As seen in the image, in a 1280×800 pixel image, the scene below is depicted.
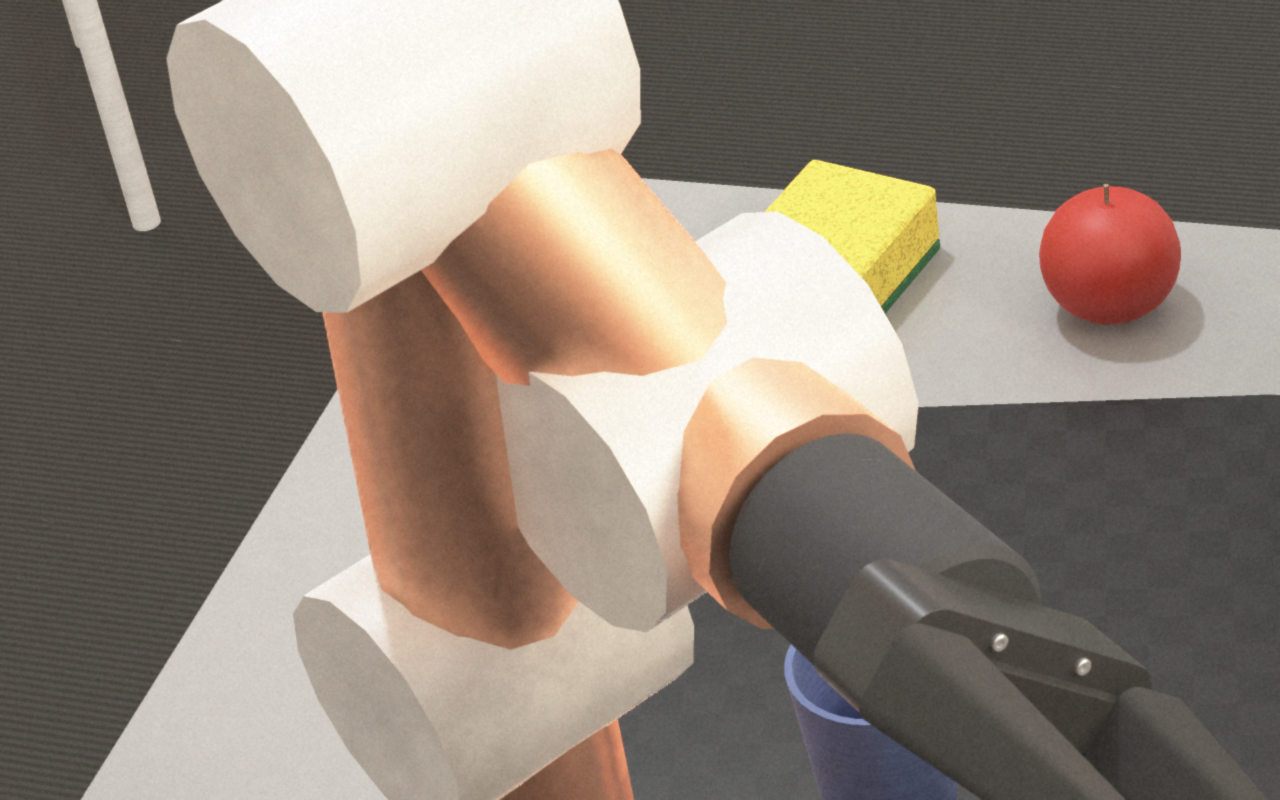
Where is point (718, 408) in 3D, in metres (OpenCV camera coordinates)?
(0.023, 0.003, 0.905)

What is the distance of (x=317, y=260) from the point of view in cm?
88.0

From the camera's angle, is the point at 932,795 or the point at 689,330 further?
the point at 932,795

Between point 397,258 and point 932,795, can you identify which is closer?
point 397,258

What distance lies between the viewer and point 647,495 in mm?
899

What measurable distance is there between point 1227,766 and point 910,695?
0.100 meters

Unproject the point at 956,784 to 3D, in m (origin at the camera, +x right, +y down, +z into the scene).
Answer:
(0.123, 0.149, 1.189)

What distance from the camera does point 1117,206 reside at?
143.3cm

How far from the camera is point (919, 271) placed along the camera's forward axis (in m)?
1.514

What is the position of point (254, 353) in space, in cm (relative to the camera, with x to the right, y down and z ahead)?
(-36.0, -4.3, 286.3)

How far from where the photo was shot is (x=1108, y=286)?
4.680 feet

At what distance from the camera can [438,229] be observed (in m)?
0.872

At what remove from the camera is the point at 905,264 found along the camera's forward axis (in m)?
1.499

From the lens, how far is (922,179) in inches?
115.38

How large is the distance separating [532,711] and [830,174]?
1.860 feet

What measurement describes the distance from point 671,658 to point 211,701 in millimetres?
355

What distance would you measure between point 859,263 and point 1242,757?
34.2 centimetres

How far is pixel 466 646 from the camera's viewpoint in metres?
1.008

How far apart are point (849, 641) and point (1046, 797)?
0.273 ft

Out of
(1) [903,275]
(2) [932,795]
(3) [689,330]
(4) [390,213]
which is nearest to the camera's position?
(4) [390,213]

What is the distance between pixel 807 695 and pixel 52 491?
5.479 feet

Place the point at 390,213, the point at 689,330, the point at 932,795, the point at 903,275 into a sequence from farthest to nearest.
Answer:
1. the point at 903,275
2. the point at 932,795
3. the point at 689,330
4. the point at 390,213

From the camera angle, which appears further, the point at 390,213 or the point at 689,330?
the point at 689,330
